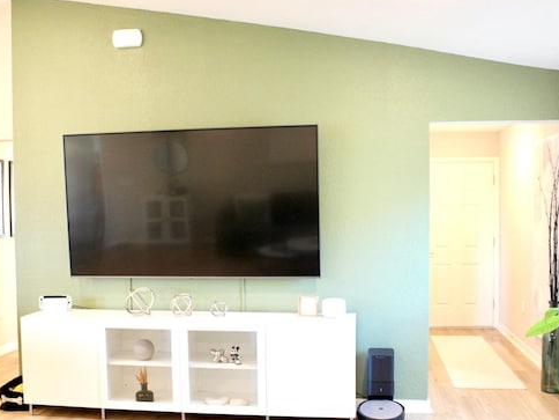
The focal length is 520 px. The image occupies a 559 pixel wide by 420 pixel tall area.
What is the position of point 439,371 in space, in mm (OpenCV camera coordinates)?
(1334, 1349, 4327)

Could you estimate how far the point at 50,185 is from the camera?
12.6ft

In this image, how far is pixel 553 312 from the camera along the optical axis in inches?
102

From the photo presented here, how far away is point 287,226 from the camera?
3.42 meters

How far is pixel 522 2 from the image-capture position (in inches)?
98.8

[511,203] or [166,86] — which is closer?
[166,86]

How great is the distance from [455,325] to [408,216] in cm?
302

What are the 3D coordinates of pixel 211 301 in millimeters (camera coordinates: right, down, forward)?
(-476, 644, 3669)

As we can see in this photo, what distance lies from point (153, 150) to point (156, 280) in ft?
3.02

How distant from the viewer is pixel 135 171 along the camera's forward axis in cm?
358

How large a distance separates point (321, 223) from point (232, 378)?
4.06ft

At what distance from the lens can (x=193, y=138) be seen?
3.50 metres

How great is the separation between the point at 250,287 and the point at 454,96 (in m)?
1.88

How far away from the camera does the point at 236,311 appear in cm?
363

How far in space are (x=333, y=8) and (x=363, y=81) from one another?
2.02 ft

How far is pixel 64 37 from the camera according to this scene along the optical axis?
381cm

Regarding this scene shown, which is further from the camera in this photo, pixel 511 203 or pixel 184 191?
pixel 511 203

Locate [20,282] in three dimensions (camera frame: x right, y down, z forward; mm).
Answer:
(-1932, 543, 3885)

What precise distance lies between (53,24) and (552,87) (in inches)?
137

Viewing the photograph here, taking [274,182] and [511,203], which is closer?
[274,182]

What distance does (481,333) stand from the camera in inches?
222
